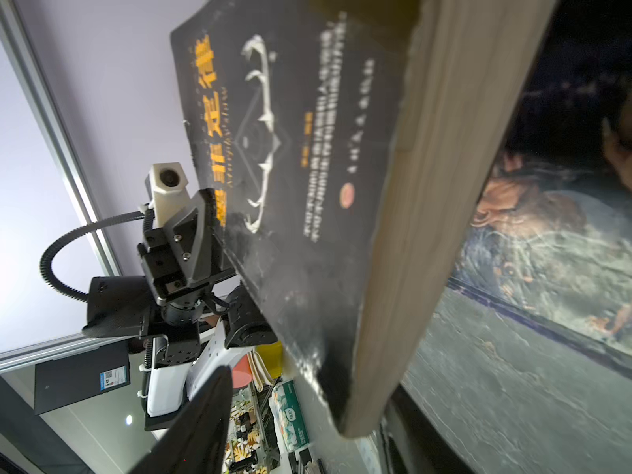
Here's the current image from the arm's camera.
Input: How far off is the surface at <224, 271> from whoever took this picture? Use a full sentence.
Output: Relative to the camera, the surface at <224, 271> sits at a depth of 256 millimetres.
Input: How far would I have to move to get from the surface at <545, 251> to the surface at <72, 90> in a straight line? Use a full sentence.
Output: As the crow flies, the surface at <545, 251> to the surface at <72, 90> is 660 millimetres.
Input: Find the depth of the surface at <72, 90>. Use a full sentence.
Output: From where the picture was taken, the surface at <72, 90> is about 432 millimetres away.
Input: Which is the more distant of the surface at <246, 277> and the surface at <319, 257>? Use a full sentence.
Output: Of the surface at <246, 277> and the surface at <319, 257>, the camera is farther from the surface at <246, 277>.
Input: Distance from camera to the surface at <572, 337>: does it exceed 50 millimetres? Reply YES or NO.
Output: YES
Input: Check whether the distance from the camera to the surface at <545, 251> is below 300 millimetres. Reply YES or NO.
Output: YES
Input: Along the viewing direction, how far away is the surface at <538, 329>? Use a full sentence.
Output: The z-distance from the camera to the surface at <538, 329> is 140 millimetres.
